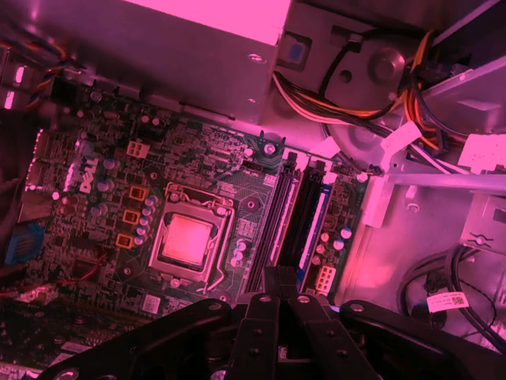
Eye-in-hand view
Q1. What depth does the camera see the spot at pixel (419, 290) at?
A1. about 10.1 inches

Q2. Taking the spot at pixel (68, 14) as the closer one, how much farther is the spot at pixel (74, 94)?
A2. about 4.3 inches

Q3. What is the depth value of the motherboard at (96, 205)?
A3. about 8.8 inches

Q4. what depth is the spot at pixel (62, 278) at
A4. about 9.2 inches

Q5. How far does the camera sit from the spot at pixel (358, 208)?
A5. about 9.3 inches

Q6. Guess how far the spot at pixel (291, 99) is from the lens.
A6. about 8.6 inches

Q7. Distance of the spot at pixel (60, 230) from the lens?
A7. about 9.1 inches

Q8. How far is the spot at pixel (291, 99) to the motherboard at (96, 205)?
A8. about 6.2 inches

